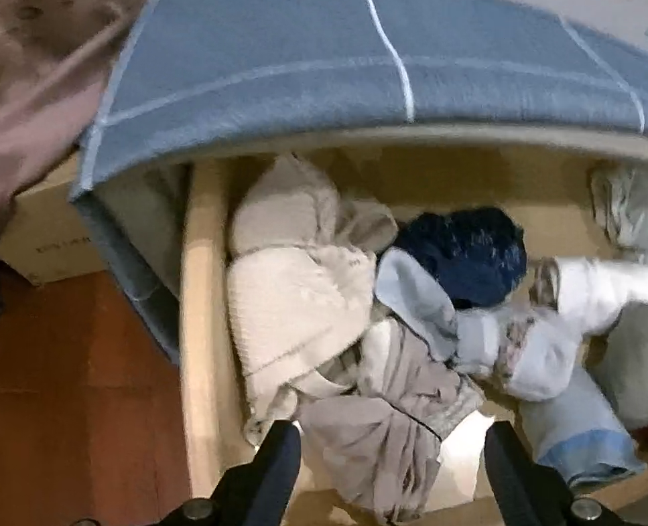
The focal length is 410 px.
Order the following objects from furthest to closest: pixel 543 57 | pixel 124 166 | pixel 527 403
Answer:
pixel 527 403, pixel 543 57, pixel 124 166

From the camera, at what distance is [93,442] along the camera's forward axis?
49.8cm

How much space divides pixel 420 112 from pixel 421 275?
0.311ft

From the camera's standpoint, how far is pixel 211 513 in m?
0.070

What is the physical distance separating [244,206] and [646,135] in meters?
0.210

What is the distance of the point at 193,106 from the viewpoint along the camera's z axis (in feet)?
0.460

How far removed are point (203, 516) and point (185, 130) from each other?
11.8 cm

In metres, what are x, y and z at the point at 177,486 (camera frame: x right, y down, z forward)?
(-0.211, 0.292, 0.475)

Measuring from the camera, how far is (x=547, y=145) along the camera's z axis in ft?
0.473

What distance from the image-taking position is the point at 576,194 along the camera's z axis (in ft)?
0.974

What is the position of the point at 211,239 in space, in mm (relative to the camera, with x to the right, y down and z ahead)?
(-57, -12, 202)

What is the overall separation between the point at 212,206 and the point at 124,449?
1.524 feet

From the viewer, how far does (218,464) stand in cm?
15.5

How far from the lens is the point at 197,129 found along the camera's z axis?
13.4 cm

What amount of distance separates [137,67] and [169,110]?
0.153 feet

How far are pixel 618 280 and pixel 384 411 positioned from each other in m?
0.167

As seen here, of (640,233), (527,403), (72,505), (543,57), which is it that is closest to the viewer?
(543,57)

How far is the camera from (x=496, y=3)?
7.50 inches

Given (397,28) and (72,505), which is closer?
(397,28)

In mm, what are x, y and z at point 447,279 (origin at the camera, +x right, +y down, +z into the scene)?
(69, 9, 224)

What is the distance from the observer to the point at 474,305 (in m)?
0.225

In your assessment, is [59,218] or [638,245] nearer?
[638,245]

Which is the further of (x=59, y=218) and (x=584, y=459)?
(x=59, y=218)
